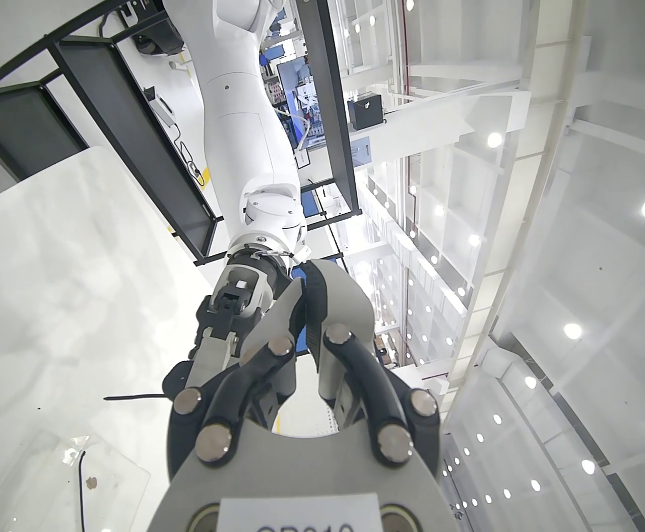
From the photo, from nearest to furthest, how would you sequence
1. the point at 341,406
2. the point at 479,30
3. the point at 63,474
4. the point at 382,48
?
the point at 341,406, the point at 63,474, the point at 479,30, the point at 382,48

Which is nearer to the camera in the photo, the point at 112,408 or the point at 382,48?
the point at 112,408

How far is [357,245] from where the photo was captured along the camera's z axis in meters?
5.671

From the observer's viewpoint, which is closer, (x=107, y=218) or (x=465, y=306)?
(x=107, y=218)

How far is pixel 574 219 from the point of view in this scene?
224.0cm

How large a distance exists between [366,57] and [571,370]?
539.0 centimetres

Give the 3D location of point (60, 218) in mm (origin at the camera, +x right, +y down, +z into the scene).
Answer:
(-309, -58, 280)

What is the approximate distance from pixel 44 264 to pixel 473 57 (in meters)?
3.998

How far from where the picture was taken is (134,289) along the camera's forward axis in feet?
1.223

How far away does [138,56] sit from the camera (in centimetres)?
142.9

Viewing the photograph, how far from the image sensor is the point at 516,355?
3.302m

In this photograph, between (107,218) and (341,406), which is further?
(107,218)

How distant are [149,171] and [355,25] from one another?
5.174m

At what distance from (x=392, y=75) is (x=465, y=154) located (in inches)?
69.99

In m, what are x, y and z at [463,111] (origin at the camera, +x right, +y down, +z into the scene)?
(1.650, -1.724, 2.578)

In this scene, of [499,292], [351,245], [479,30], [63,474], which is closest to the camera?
[63,474]

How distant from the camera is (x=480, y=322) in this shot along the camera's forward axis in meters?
3.592

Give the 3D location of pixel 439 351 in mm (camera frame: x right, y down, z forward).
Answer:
(2580, 1798, 5044)

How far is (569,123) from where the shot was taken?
208.6 cm

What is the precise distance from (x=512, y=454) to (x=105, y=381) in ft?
18.036

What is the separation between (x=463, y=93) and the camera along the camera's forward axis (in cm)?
254.7

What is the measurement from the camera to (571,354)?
8.218 feet

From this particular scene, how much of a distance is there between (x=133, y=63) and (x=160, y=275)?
1765 millimetres
